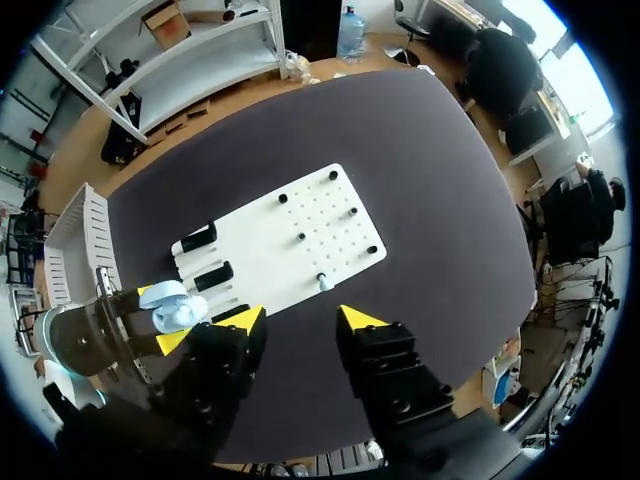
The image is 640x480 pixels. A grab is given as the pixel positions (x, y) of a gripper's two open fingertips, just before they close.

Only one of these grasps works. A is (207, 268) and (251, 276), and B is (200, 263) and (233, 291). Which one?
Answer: B

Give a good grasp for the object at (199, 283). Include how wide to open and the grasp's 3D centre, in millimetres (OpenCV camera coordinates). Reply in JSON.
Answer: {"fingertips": [[213, 263], [225, 290]], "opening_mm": 43, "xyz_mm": [-126, 62, 277]}

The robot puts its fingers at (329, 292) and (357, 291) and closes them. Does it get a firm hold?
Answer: No

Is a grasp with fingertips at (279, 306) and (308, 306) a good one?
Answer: No

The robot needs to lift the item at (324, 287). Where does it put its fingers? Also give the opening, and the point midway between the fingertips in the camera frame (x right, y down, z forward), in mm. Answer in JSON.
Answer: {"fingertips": [[310, 281], [339, 279]], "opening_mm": 38, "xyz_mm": [23, 63, 277]}

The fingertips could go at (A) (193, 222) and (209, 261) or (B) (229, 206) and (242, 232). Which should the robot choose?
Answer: A

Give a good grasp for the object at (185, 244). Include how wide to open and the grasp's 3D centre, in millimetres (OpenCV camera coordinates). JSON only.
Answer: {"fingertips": [[200, 226], [209, 252]], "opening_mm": 42, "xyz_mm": [-152, 9, 285]}

